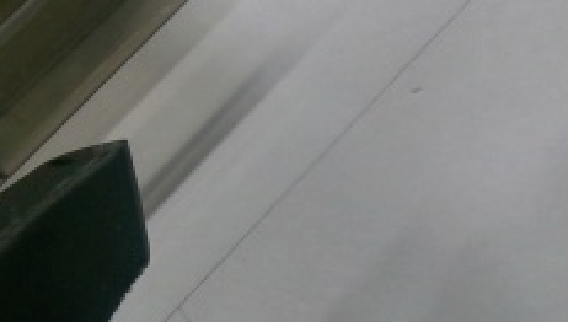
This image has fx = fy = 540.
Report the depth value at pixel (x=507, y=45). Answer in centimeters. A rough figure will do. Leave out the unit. 15
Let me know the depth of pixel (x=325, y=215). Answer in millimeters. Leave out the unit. 153
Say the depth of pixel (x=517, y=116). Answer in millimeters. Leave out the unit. 144
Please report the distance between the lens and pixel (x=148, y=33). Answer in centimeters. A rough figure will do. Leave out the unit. 16
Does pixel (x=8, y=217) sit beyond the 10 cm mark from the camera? no
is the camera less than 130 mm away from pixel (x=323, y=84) no
